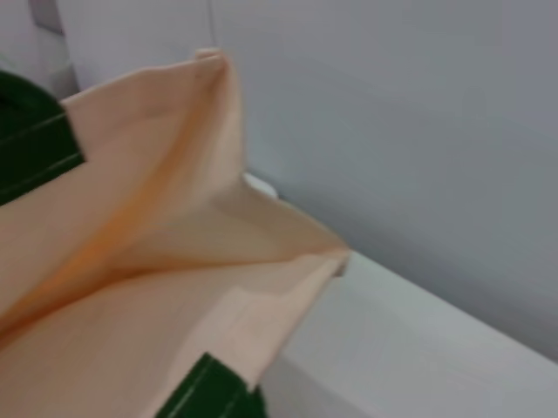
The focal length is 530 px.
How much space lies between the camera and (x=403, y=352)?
35.7cm

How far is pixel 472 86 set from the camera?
0.338 metres

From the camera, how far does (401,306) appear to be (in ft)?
1.277

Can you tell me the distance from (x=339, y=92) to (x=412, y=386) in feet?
0.738

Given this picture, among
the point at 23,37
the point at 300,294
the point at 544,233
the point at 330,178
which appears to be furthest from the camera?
the point at 23,37

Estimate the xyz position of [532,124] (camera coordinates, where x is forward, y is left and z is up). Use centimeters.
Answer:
(32.2, -14.9, 5.2)

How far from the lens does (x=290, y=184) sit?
0.520m

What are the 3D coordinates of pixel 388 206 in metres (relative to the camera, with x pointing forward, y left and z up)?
(0.437, -0.086, 0.003)

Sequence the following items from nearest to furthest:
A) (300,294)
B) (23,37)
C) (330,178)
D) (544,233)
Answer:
(300,294)
(544,233)
(330,178)
(23,37)

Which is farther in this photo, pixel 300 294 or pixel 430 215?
pixel 430 215

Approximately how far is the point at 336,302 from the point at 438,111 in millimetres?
156

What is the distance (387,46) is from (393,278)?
0.174 metres

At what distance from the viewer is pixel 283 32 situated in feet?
1.432

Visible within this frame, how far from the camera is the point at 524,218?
355 millimetres

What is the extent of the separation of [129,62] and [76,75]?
18.2 cm

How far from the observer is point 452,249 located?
409mm

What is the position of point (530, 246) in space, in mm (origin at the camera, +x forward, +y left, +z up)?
(362, -167, -24)

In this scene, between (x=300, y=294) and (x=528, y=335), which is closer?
(x=300, y=294)

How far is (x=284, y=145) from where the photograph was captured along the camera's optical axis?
50.1cm

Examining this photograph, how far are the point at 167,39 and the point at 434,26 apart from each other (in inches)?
12.76

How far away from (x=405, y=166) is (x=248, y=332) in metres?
0.218

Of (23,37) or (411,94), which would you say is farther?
(23,37)

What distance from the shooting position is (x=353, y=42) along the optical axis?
1.277ft
